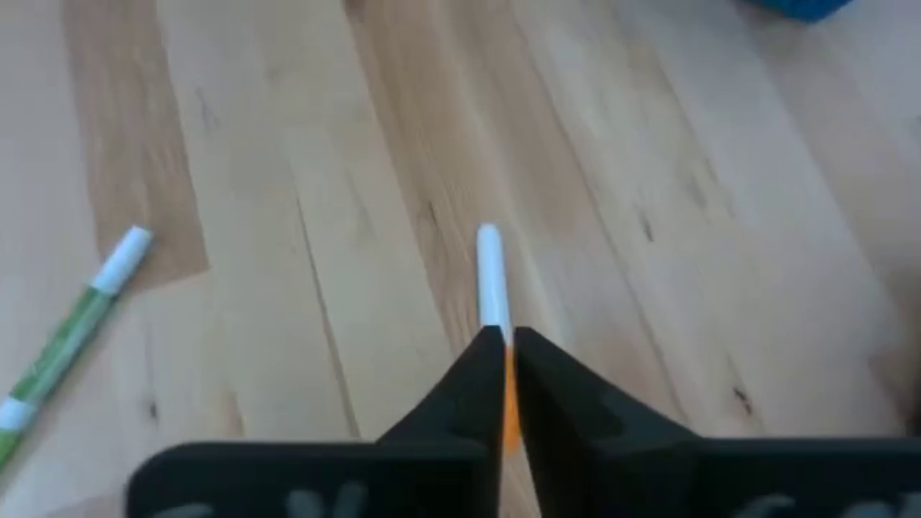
From the fingertips, the distance to the orange-and-white marker at (491, 259) comes to 8 centimetres.
